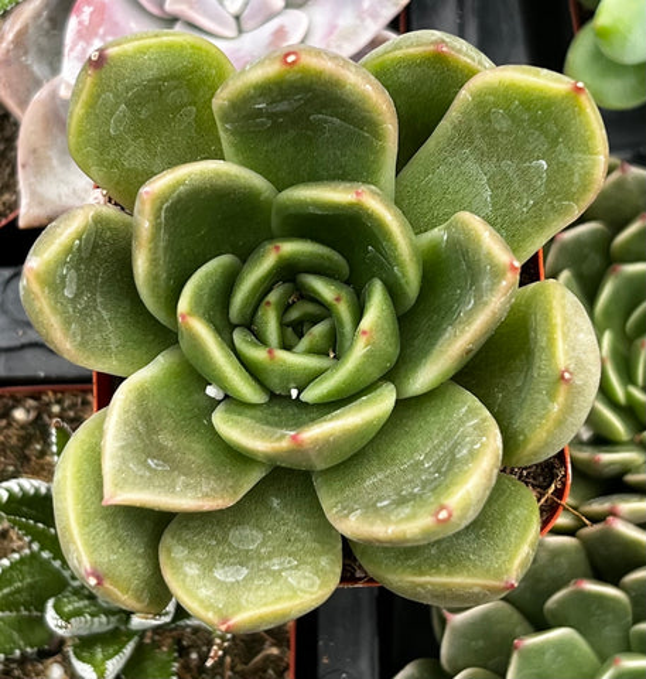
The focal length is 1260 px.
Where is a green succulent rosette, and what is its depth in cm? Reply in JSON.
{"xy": [314, 320], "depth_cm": 20.1}
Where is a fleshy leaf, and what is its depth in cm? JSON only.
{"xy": [509, 157], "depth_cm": 19.2}
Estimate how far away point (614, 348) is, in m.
0.25
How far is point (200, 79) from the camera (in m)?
0.19
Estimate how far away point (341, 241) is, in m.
0.20
